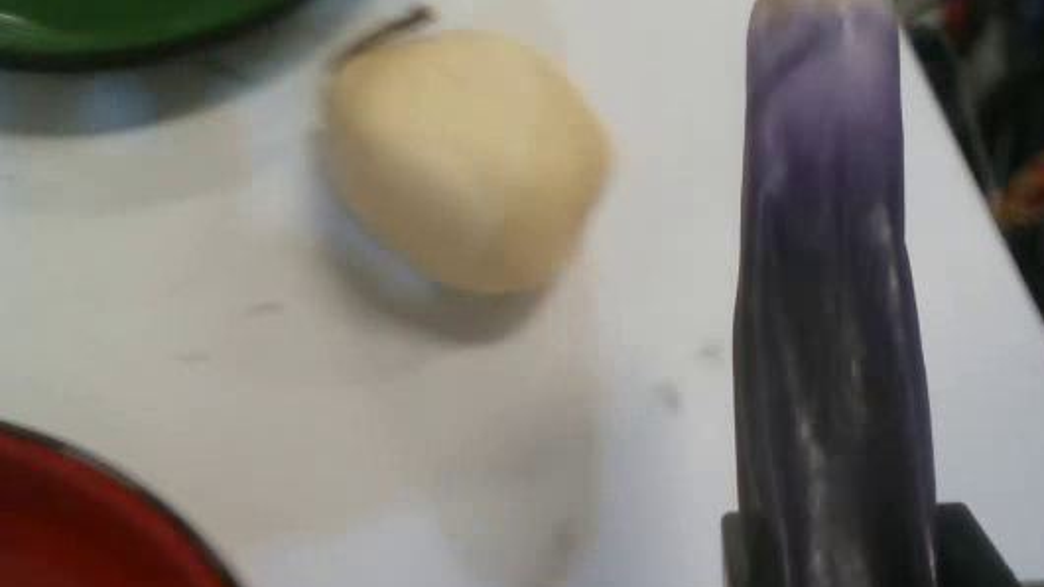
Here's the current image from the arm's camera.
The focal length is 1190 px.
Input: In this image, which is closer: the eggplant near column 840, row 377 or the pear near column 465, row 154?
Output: The eggplant
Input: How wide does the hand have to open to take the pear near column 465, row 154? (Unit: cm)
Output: Around 8.7 centimeters
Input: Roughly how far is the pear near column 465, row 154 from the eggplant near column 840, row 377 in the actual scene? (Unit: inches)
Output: Around 7.8 inches
